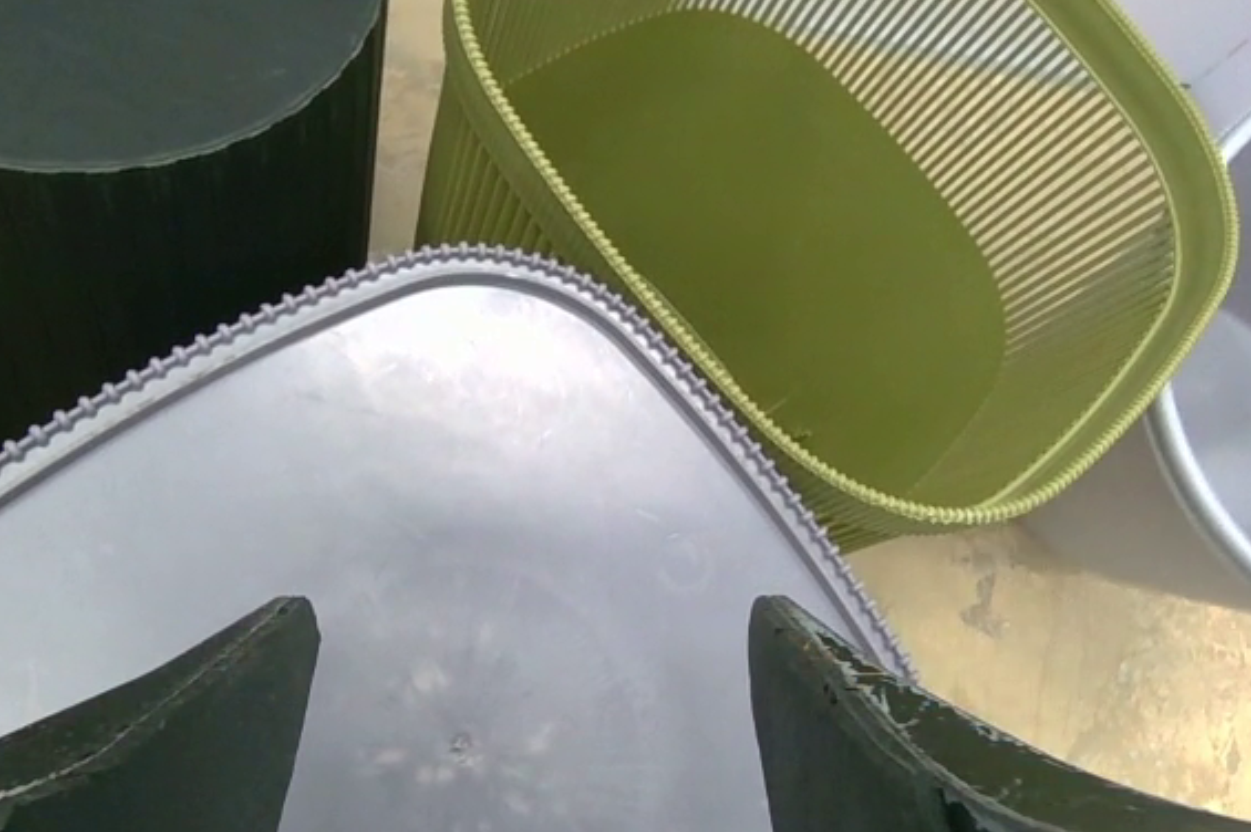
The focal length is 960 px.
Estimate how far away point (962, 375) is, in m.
0.438
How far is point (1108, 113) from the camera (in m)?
0.364
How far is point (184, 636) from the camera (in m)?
0.183
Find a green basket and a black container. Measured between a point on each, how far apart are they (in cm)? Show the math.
Green basket: pixel (829, 120), depth ≈ 44.9 cm
Black container: pixel (45, 102), depth ≈ 23.6 cm
Gap across the image ≈ 26.0 cm
Depth gap = 44.9 - 23.6 = 21.3 cm
Straight-line distance = √(gap across the image² + depth gap²) = √(26.0² + 21.3²) = 33.6 cm
